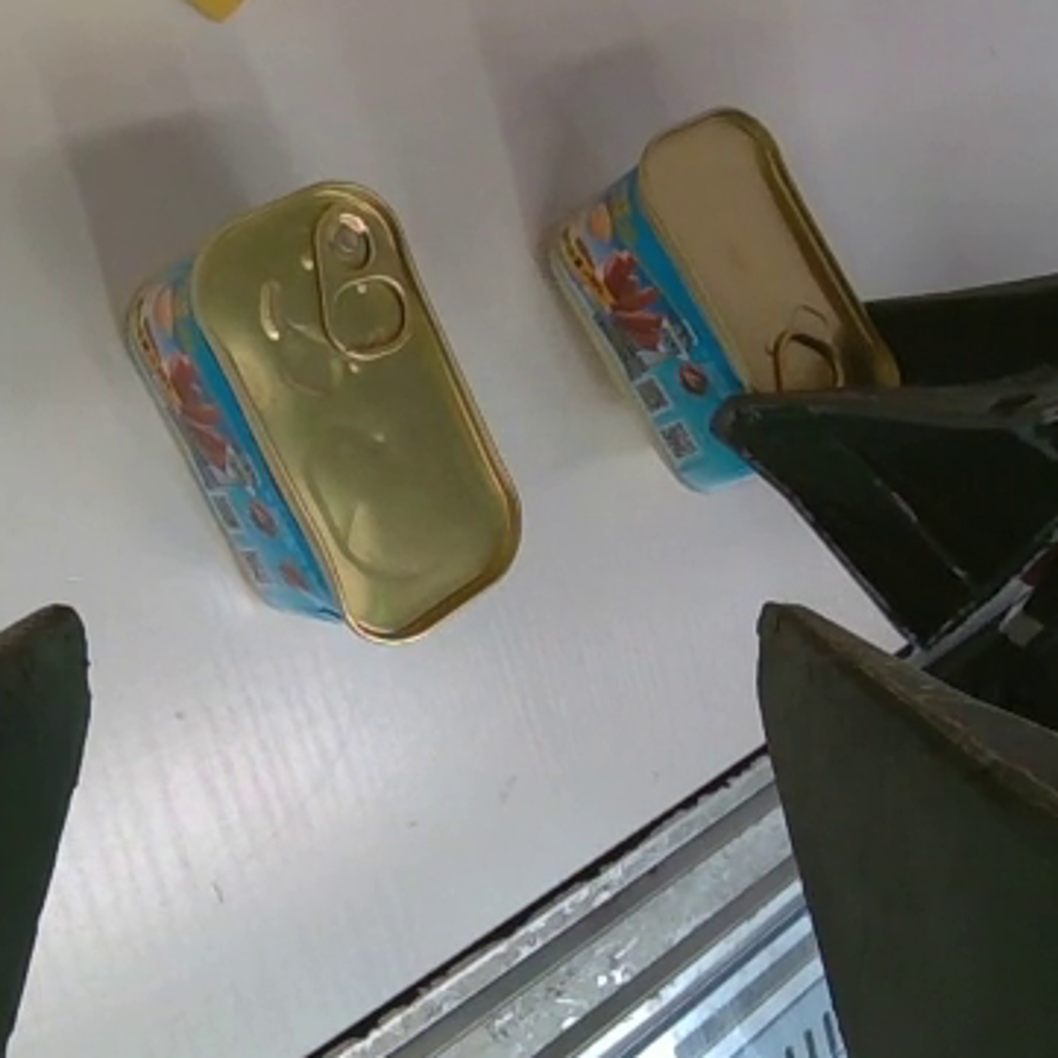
Would you say the tin at (288, 347) is wider than 4 centimeters?
A. No B. Yes
B. Yes
What is the length of the tin at (288, 347) at its widest or tallest, whichever is longer?
A. 28.5 centimeters B. 14.2 centimeters C. 20.1 centimeters D. 10.0 centimeters
D. 10.0 centimeters
Range to the tin at (288, 347)?
A. 5.4 centimeters B. 52.3 centimeters C. 11.6 centimeters D. 24.6 centimeters
D. 24.6 centimeters
